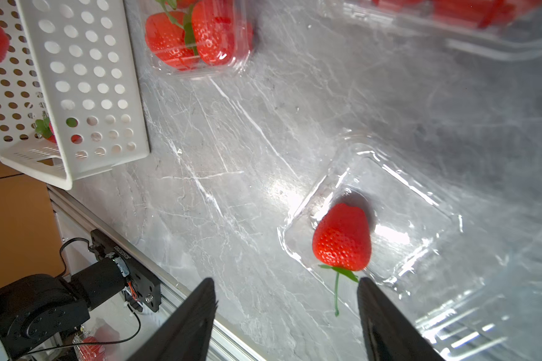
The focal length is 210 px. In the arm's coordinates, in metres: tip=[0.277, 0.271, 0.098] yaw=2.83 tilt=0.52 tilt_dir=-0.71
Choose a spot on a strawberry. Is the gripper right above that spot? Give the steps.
Strawberry: pixel (341, 245)
Spot straight below the gripper: (325, 230)
Offset right in the image ~ 0.012 m
Offset up in the image ~ -0.006 m
Image right, in the arm's axes = (cos(yaw), sin(yaw)) = (cos(2.83), sin(2.83)) = (-0.952, 0.307)
Image up, in the arm's axes = (-sin(yaw), cos(yaw)) = (-0.307, -0.952)
Move = offset right * image right + offset up * image up = 0.012 * (-0.952, 0.307) + (-0.006) * (-0.307, -0.952) = (-0.010, 0.009) m
Goal = tip + move = (0.277, 0.271) + (-0.010, 0.009) = (0.267, 0.280) m
Length of the move = sqrt((-0.010)**2 + 0.009**2) = 0.013 m
Lined up (within 0.02 m)? 0.013 < 0.02, so yes
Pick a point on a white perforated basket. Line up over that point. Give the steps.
White perforated basket: pixel (65, 71)
Spot straight below the gripper: (325, 230)
Offset right in the image ~ -0.232 m
Offset up in the image ~ 0.103 m
Image right, in the arm's axes = (cos(yaw), sin(yaw)) = (cos(2.83), sin(2.83)) = (-0.952, 0.307)
Image up, in the arm's axes = (-sin(yaw), cos(yaw)) = (-0.307, -0.952)
Move = offset right * image right + offset up * image up = -0.232 * (-0.952, 0.307) + 0.103 * (-0.307, -0.952) = (0.189, -0.169) m
Goal = tip + move = (0.277, 0.271) + (0.189, -0.169) = (0.466, 0.102) m
Length of the move = sqrt(0.189**2 + (-0.169)**2) = 0.254 m
Lined up to begin with (within 0.02 m)? 0.254 >= 0.02, so no
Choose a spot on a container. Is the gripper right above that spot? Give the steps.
Container: pixel (196, 22)
Spot straight below the gripper: (325, 230)
Offset right in the image ~ -0.091 m
Offset up in the image ~ 0.125 m
Image right, in the arm's axes = (cos(yaw), sin(yaw)) = (cos(2.83), sin(2.83)) = (-0.952, 0.307)
Image up, in the arm's axes = (-sin(yaw), cos(yaw)) = (-0.307, -0.952)
Move = offset right * image right + offset up * image up = -0.091 * (-0.952, 0.307) + 0.125 * (-0.307, -0.952) = (0.048, -0.147) m
Goal = tip + move = (0.277, 0.271) + (0.048, -0.147) = (0.325, 0.124) m
Length of the move = sqrt(0.048**2 + (-0.147)**2) = 0.155 m
Lined up (within 0.02 m)? 0.155 >= 0.02, so no
